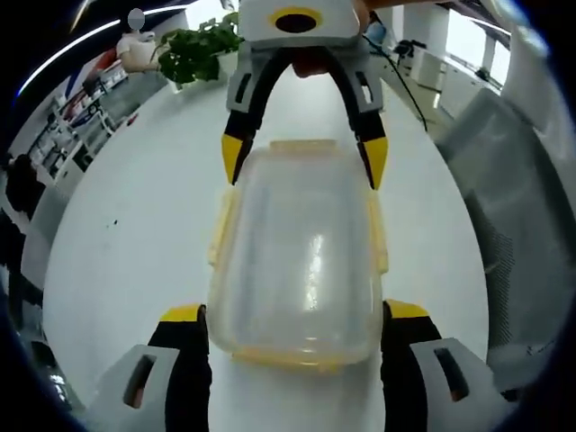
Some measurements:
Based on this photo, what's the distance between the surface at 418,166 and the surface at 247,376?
About 34.5cm
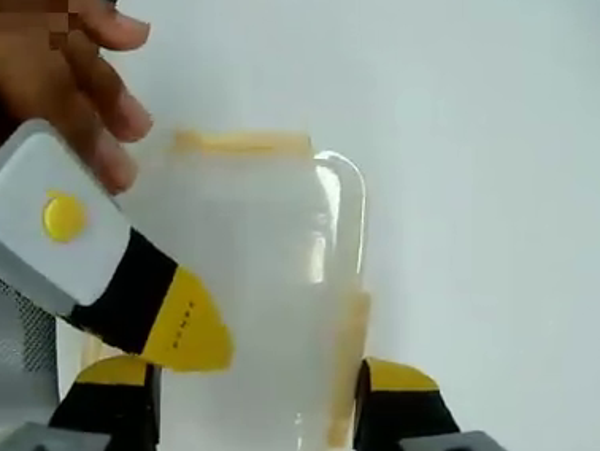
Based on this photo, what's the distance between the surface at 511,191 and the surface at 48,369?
About 37.7cm
